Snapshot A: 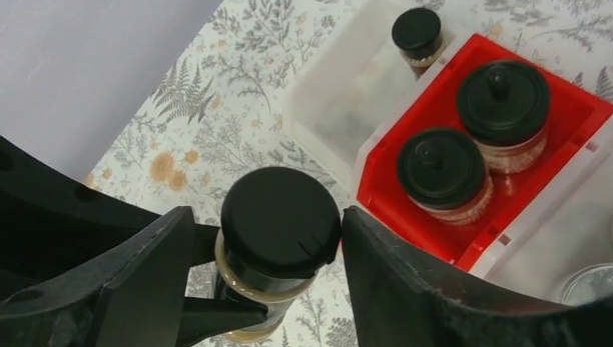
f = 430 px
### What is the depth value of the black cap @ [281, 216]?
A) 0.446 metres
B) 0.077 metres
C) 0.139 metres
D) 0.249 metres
C

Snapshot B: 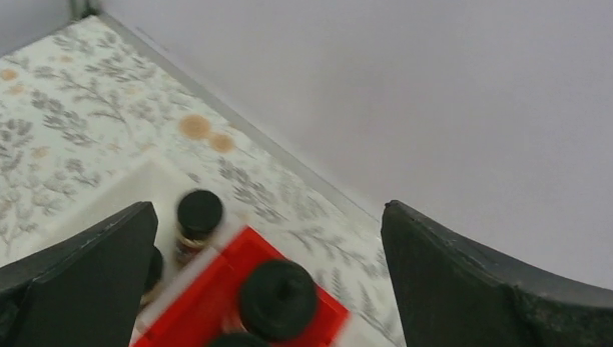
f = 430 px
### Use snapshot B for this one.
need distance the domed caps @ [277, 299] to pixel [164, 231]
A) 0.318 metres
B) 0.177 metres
B

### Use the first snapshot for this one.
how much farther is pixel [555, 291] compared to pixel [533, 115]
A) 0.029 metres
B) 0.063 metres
B

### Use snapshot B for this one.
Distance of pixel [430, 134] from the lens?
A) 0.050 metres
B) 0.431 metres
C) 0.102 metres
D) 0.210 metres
B

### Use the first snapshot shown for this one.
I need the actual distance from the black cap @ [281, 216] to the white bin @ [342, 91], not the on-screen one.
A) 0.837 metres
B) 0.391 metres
B

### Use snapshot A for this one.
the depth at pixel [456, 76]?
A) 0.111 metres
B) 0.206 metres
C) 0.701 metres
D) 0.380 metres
D

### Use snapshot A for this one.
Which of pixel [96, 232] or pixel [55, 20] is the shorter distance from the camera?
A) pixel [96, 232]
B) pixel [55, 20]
A

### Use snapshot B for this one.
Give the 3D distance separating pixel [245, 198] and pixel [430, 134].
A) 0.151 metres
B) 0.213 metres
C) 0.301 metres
B

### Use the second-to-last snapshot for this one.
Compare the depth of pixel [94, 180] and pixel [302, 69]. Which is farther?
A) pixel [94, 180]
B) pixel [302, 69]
A

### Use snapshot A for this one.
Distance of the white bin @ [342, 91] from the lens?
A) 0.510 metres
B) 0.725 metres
A

